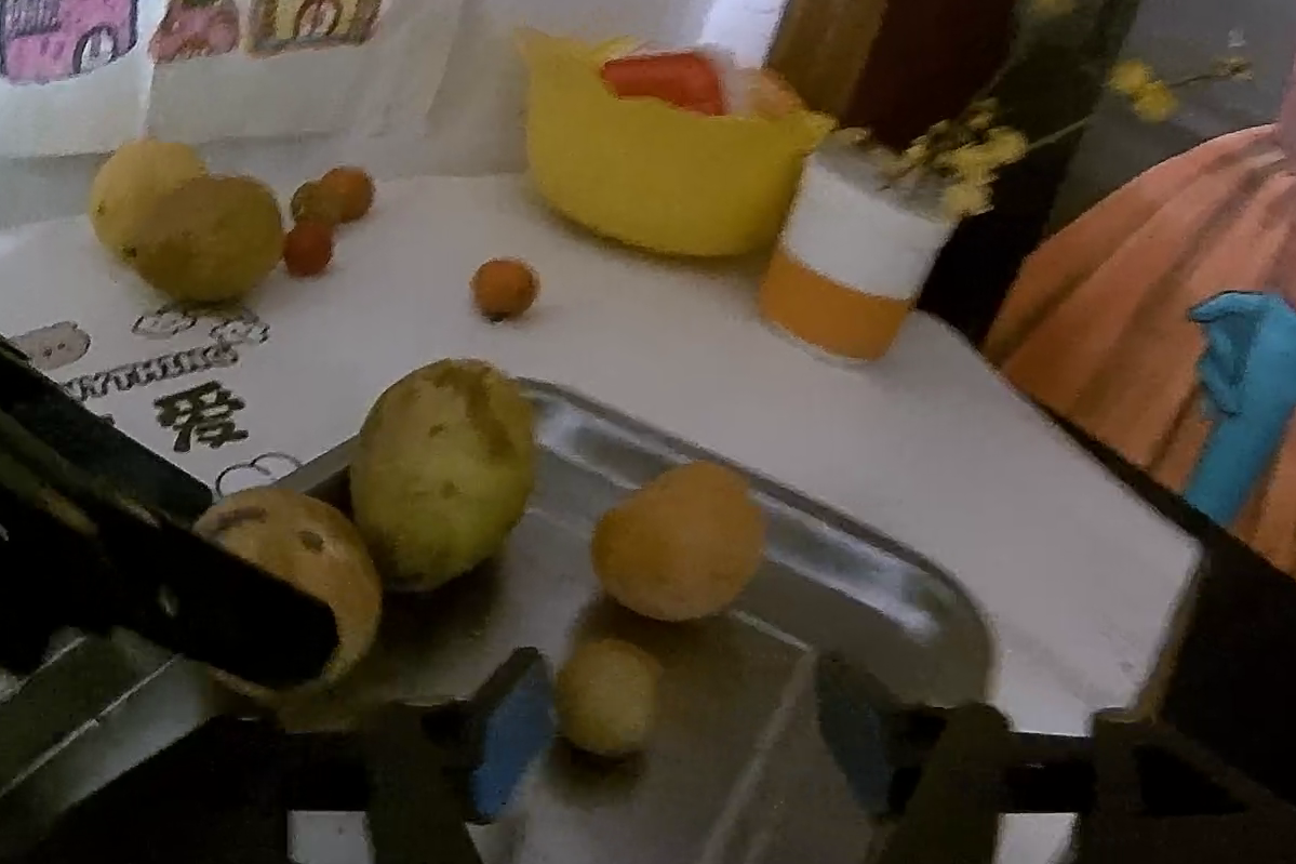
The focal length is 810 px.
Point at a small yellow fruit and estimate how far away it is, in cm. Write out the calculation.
Position in the image: (606, 695)
Endpoints: (601, 759), (612, 638)
Size in pixels = √((612 - 601)² + (759 - 638)²) = 121 px
Real size ≈ 2.8 cm
Distance from the camera = focal length · real size / size in pixels = 810 · 2.8 / 121 = 18.7 cm
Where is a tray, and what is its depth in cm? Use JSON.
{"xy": [934, 593], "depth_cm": 25.4}
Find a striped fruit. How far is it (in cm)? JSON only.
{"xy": [317, 560], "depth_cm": 15.8}
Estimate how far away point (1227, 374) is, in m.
0.607
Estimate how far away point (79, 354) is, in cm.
24.2
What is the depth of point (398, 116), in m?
0.434
